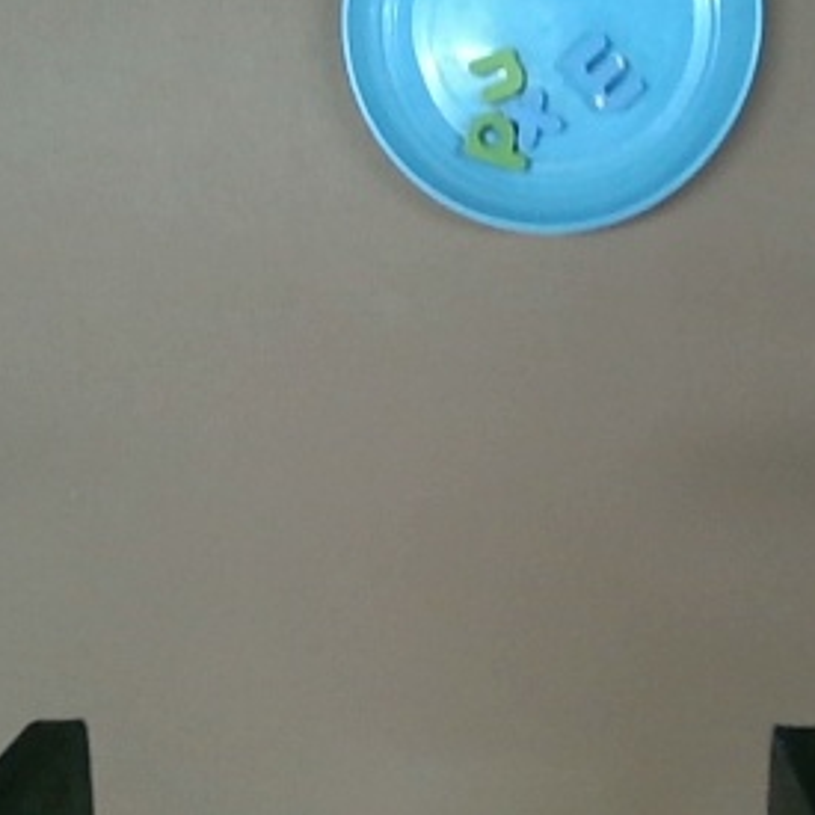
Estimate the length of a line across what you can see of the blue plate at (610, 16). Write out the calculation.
Real size ≈ 19.7 cm
Endpoints: (345, 16), (760, 16)
Size in the image = 760 − 345 = 415 px
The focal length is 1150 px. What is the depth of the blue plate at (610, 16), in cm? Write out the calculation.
Depth = focal length × real size ÷ size in the image = 1150 × 19.7 ÷ 415 = 54.6 cm
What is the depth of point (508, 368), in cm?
59.6
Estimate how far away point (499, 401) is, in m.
0.60
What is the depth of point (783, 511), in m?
0.59
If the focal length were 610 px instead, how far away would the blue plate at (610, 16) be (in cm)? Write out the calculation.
Depth = focal length × real size ÷ size in the image = 610 × 19.7 ÷ 415 = 29.0 cm
